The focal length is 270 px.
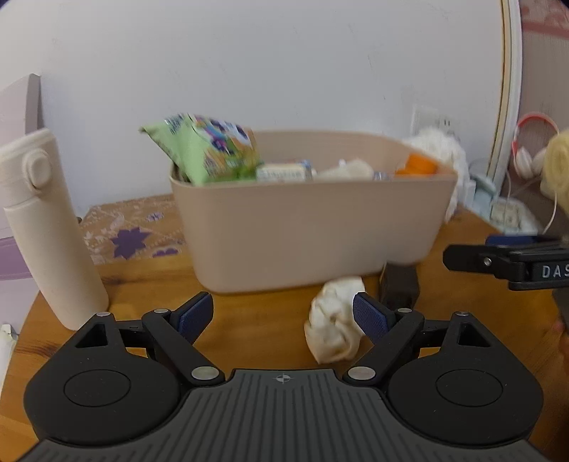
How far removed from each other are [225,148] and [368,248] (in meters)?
0.166

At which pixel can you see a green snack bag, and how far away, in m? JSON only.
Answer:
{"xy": [206, 153], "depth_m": 0.223}

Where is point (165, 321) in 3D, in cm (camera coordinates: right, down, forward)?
(-4.3, 3.2, 8.8)

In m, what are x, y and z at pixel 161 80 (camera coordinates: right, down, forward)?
(-0.211, -0.268, 0.375)

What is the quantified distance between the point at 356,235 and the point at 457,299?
0.157 m

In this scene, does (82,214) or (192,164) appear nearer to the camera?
(192,164)

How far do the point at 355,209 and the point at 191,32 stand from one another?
41.2 centimetres

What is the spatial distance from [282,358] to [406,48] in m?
0.623

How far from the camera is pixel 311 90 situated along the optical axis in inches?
17.83

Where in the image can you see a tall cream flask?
(46, 227)

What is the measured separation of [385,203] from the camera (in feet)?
0.730

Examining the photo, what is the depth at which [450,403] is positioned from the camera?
0.043 meters

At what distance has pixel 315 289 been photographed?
0.897 feet

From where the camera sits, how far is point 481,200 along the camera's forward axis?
21.26 inches

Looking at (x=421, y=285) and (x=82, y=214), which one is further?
(x=82, y=214)

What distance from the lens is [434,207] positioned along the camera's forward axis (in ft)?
0.822

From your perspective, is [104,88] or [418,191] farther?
[104,88]

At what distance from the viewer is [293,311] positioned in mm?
249

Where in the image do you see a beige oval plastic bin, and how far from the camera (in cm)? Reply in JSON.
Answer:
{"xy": [309, 227], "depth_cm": 21.9}

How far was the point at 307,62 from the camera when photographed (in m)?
0.421

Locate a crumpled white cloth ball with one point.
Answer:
(334,327)
